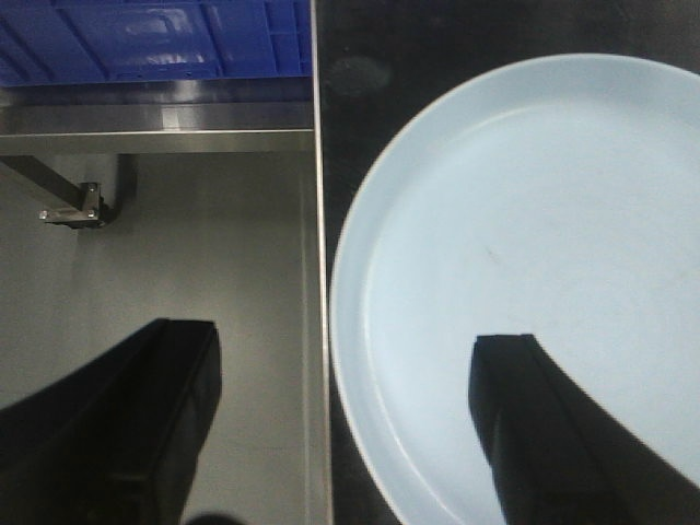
### what depth is point 499,413 at
Report lengths in inches. Roughly is fine.
From the viewpoint of this photo, point 499,413 is 4 in away.

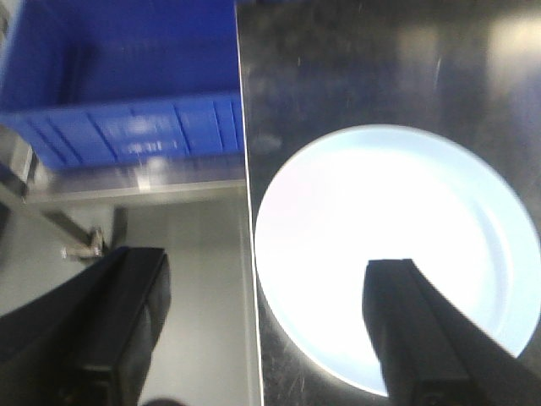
### what depth is point 281,69 at
Report lengths in inches. Roughly is fine.
From the viewpoint of this photo, point 281,69 is 15 in away.

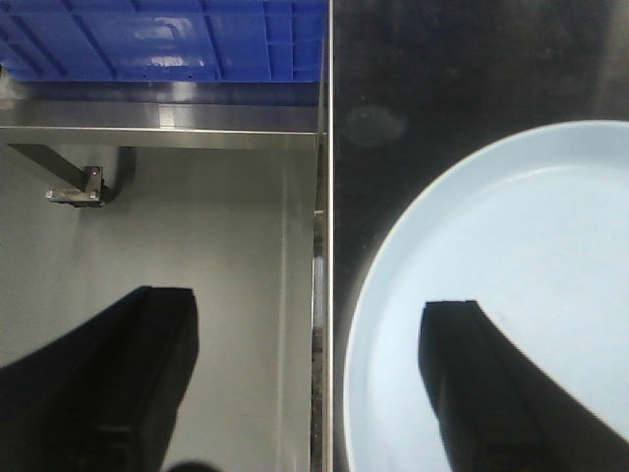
### what depth is point 549,440 at
Report lengths in inches. Roughly is fine.
From the viewpoint of this photo, point 549,440 is 3 in away.

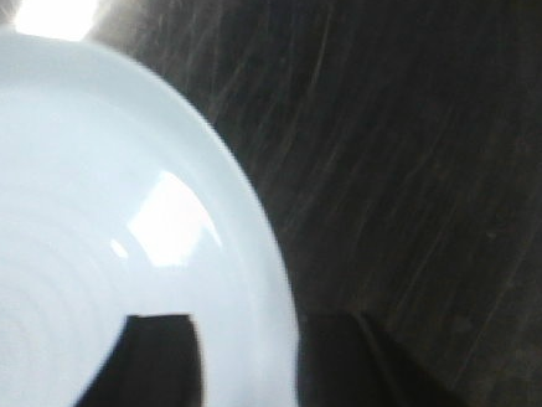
### what depth is point 222,344 at
Report lengths in inches. Roughly is fine.
From the viewpoint of this photo, point 222,344 is 8 in away.

